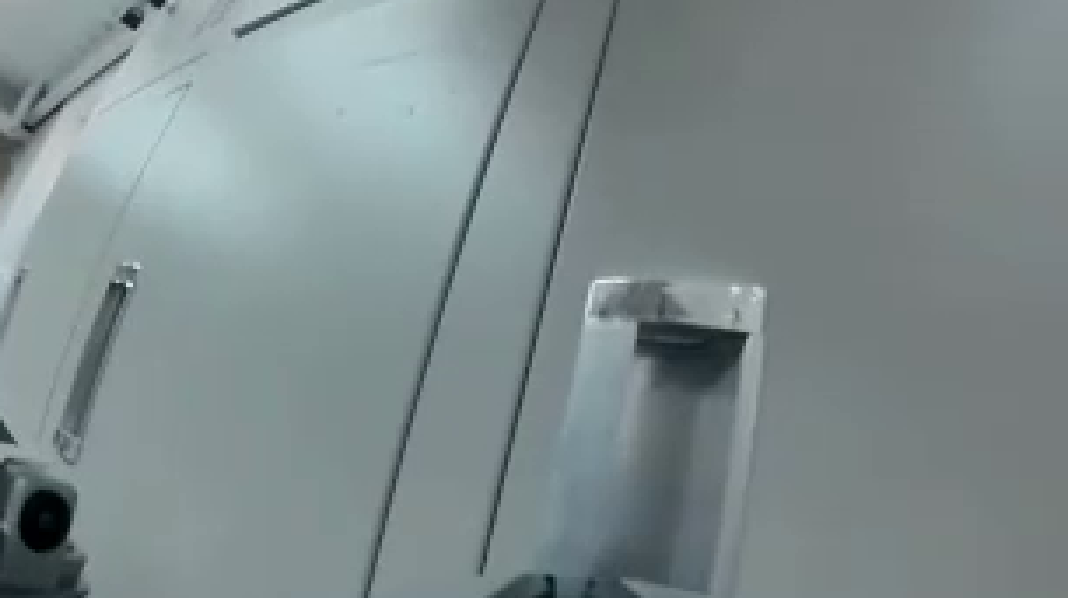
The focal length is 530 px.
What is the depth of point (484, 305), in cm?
14.1
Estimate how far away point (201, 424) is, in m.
0.170
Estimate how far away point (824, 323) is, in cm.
10.7
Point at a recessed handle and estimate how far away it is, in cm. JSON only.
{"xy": [674, 410], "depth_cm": 10.9}
